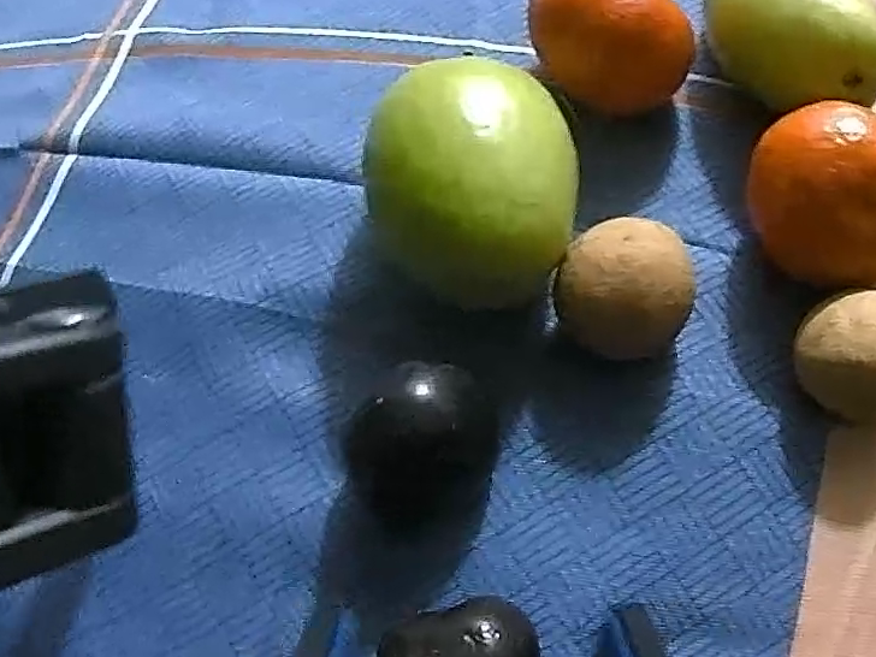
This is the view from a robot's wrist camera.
the big green fruit at (471, 181) width (cm): 3.7
farther from camera (the blue cloth at (236, 211) vs the big green fruit at (471, 181)): blue cloth
